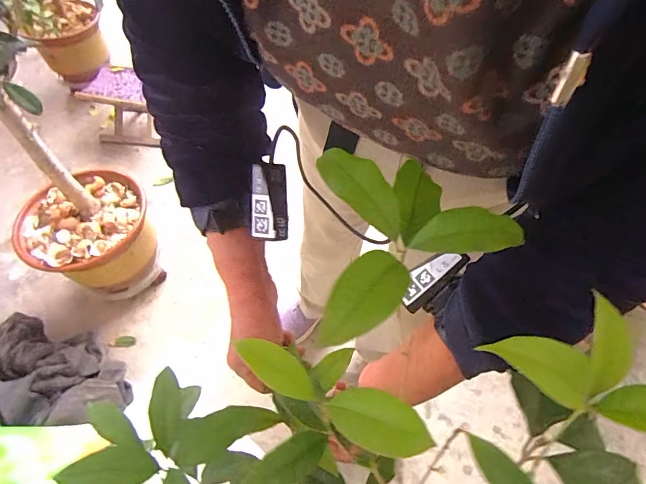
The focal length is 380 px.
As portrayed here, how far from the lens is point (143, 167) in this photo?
152.8cm

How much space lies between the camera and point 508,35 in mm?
157

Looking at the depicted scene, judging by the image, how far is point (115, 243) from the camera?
37.36 inches

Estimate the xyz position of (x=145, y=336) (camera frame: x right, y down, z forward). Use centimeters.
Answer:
(-50.2, 27.0, 111.6)

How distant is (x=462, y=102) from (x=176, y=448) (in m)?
0.334

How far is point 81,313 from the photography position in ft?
3.765

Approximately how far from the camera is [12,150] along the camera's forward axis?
146.8 cm

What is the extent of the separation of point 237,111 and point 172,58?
6.5 centimetres

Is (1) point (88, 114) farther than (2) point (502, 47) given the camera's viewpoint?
Yes

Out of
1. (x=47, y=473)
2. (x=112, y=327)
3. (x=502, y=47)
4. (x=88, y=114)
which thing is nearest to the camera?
(x=502, y=47)

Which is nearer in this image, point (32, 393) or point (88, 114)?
point (32, 393)

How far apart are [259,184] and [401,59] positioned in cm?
18.4

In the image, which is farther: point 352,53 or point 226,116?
point 226,116

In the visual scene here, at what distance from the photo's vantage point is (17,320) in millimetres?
1048

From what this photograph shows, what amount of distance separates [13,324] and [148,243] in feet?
1.283

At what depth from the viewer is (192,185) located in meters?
0.344

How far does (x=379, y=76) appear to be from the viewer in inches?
7.93

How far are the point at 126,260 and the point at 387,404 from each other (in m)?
0.997

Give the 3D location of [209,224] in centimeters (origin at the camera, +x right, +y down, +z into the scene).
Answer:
(-9.9, -1.6, 34.2)

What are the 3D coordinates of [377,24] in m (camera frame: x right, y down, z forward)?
(0.026, -0.101, 0.177)

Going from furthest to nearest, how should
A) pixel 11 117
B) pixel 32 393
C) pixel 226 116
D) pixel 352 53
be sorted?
pixel 32 393, pixel 11 117, pixel 226 116, pixel 352 53

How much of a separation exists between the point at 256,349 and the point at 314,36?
172 millimetres

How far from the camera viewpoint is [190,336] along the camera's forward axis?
1205mm
